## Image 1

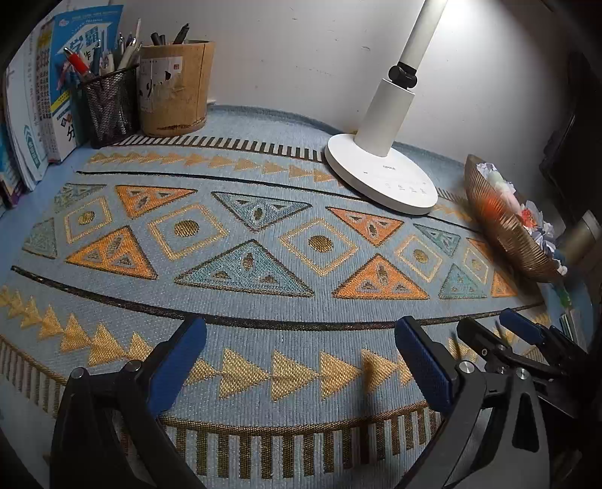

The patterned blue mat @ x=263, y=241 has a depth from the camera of 16.2 cm.
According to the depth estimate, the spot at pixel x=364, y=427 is 9.6 cm from the camera.
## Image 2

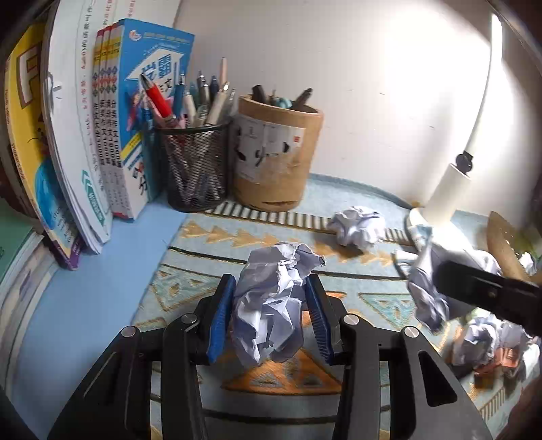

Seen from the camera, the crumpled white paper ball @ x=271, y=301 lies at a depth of 8.3 cm.
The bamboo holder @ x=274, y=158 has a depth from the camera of 20.1 cm.
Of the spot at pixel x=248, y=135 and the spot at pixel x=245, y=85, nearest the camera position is the spot at pixel x=248, y=135.
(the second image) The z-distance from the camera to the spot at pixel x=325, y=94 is 23.1 cm.
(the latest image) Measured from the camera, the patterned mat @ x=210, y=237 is 20.1 cm away.
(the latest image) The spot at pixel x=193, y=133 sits 18.2 cm from the camera.
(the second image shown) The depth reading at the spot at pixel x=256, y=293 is 8.6 cm.
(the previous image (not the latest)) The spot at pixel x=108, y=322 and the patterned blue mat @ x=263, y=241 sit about 11.9 cm from each other.
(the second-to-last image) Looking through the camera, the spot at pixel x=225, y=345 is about 11.2 cm away.
